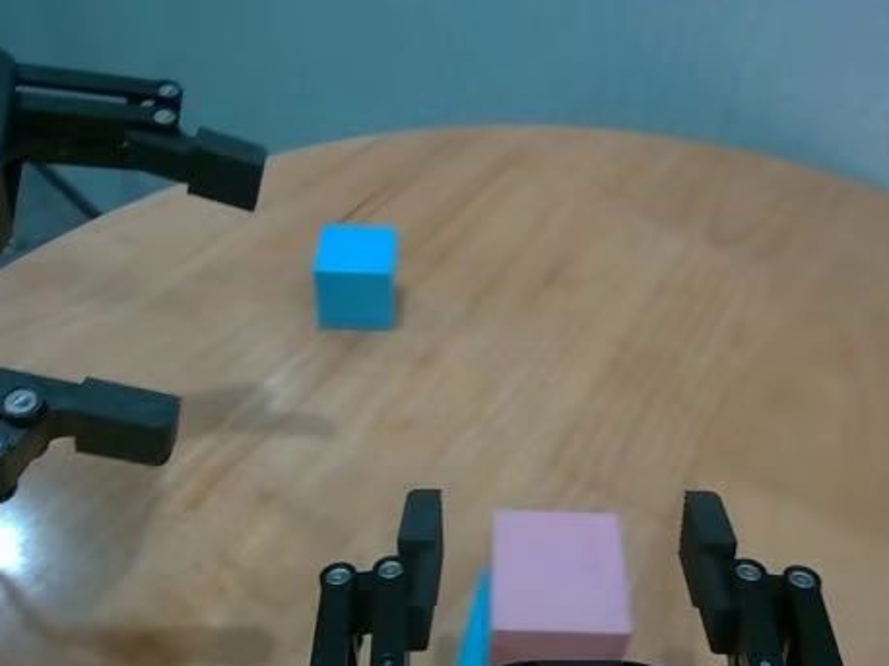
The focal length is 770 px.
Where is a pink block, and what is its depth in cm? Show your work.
Position in the image: (558, 573)
Opposite edges: (493, 588), (627, 588)
Span in pixels = 627 - 493 = 134 px
Real span: about 3.0 cm
Distance from the camera = focal length * real span / span in pixels = 770 * 3.0 / 134 = 17.2 cm
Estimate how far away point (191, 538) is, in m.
0.235
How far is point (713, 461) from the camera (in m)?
0.276
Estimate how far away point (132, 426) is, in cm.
14.6
